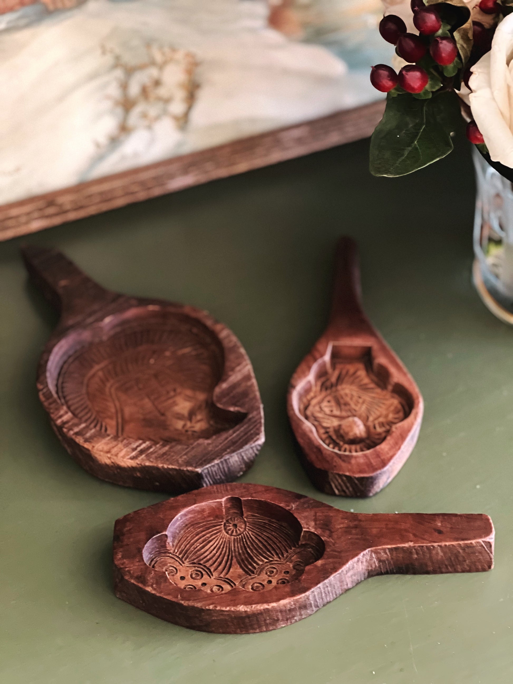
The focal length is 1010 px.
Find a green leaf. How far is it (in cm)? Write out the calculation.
Position in the image: (414, 133)
Endpoints: (370, 169), (458, 98)
Size in the image = √((458 - 370)² + (169 - 98)²) = 113 px
True size ≈ 7.0 cm
Depth = focal length · true size / size in the image = 1010 · 7.0 / 113 = 62.6 cm
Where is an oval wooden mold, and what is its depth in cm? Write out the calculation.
Position in the image: (275, 554)
Endpoints: (116, 565), (491, 540)
Size in the image = √((491 - 116)² + (565 - 540)²) = 376 px
True size ≈ 21.6 cm
Depth = focal length · true size / size in the image = 1010 · 21.6 / 376 = 58.0 cm
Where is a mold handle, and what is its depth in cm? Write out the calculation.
Position in the image: (433, 543)
Endpoints: (371, 544), (493, 542)
Size in the image = √((493 - 371)² + (544 - 542)²) = 122 px
True size ≈ 6.9 cm
Depth = focal length · true size / size in the image = 1010 · 6.9 / 122 = 57.1 cm
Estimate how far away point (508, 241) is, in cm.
70.1
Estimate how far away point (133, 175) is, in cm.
86.4
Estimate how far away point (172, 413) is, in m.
0.693
